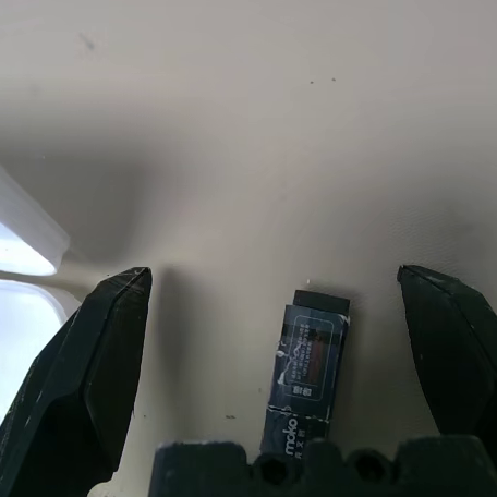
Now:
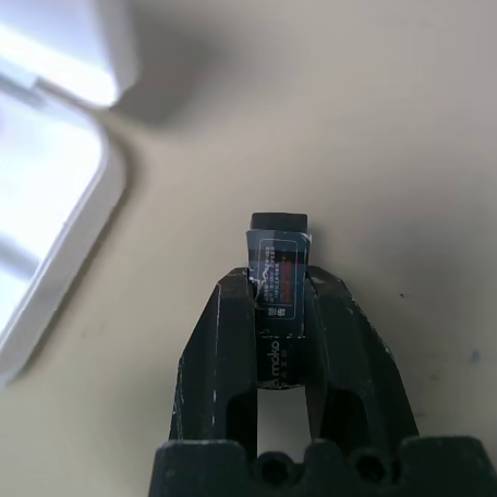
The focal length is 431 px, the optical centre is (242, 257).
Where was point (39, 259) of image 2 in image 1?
hidden
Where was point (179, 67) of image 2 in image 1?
[115, 195]
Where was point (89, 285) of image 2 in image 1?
hidden
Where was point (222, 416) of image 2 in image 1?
on the gripper
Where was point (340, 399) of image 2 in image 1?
on the gripper
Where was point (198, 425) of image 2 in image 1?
on the gripper
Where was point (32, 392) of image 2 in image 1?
out of view
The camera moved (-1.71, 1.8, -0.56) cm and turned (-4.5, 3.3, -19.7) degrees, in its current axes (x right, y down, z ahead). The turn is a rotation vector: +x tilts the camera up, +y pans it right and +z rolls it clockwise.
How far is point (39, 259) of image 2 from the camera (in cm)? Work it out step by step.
Match in image 1: hidden, so can't triangulate
Depth ≈ 12.1 cm
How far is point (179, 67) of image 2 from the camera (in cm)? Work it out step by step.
Match in image 1: (115, 195)
Lens distortion: small
Without the rotation = (115, 195) rotated by (4.5, -3.3, 19.7) degrees = (121, 114)
Disparity in x = 121 − 179 = -58 px
Pixels from centre = 121 − 242 = -121 px
Depth = (focal length × move right − pixels from centre × move ahead) / disparity = (431 × (-1.71) − (-121) × (-0.56)) / (-58) = (-737.01 − 67.76) / (-58) = -804.77 / (-58) = 13.9 cm
